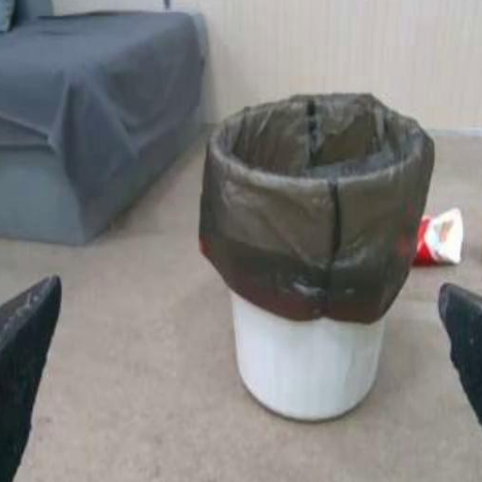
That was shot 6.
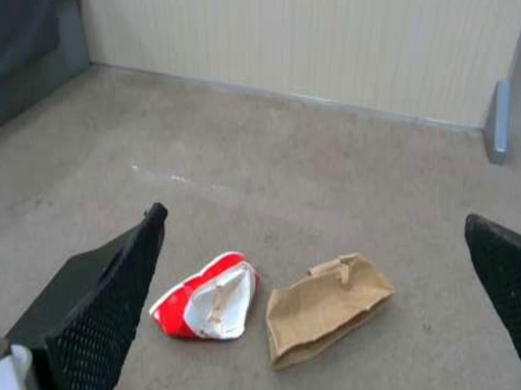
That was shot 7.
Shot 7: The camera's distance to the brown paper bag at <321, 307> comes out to 51.8 cm.
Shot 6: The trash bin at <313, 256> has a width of 25.5 cm.
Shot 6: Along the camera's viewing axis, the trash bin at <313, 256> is 48.4 cm out.
